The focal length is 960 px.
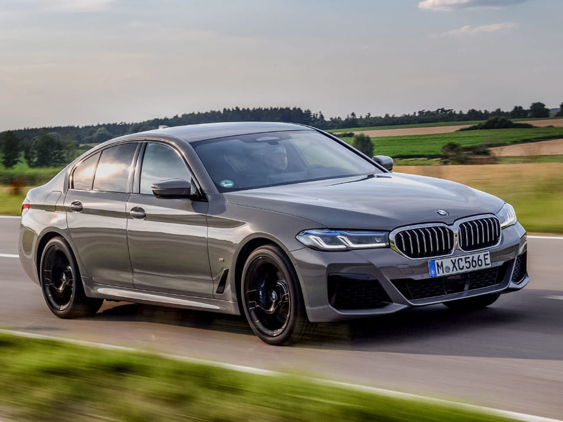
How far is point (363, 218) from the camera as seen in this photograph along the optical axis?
5981mm

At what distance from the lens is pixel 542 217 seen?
13005mm

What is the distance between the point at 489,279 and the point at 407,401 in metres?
2.21

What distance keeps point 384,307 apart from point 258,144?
1.92 metres

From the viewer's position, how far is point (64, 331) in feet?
24.8

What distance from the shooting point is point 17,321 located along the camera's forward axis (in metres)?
8.03

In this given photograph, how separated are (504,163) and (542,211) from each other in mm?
3575

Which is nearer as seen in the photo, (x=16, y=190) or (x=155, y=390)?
(x=155, y=390)

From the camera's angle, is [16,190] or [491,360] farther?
[16,190]

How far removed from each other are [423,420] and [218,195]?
10.2 feet

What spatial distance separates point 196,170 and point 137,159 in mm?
814

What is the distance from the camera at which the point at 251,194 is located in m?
6.60

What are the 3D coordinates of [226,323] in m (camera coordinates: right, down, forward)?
(-0.42, 0.86, 7.31)

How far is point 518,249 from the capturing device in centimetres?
660

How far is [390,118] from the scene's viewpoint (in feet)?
117

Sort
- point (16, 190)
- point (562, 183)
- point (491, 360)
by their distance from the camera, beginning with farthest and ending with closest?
point (16, 190)
point (562, 183)
point (491, 360)

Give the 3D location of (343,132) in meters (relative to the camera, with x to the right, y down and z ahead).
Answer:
(1.31, -1.66, 20.31)

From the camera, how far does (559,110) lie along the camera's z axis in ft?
95.6

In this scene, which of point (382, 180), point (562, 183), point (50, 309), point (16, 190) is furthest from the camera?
point (16, 190)

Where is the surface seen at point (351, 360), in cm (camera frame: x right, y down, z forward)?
(43, 91, 588)

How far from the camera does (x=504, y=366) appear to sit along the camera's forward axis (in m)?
5.49

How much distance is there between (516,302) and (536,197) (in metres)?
7.32

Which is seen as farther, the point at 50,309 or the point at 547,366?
the point at 50,309
